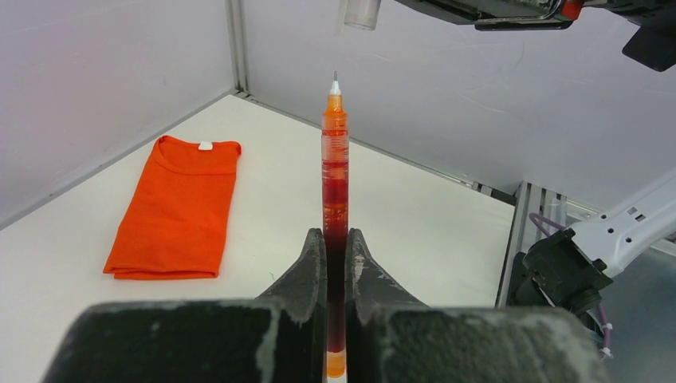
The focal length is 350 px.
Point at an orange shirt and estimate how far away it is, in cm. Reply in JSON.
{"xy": [170, 241], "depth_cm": 50.9}
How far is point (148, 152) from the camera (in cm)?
66.5
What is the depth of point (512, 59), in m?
0.595
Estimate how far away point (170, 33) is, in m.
0.671
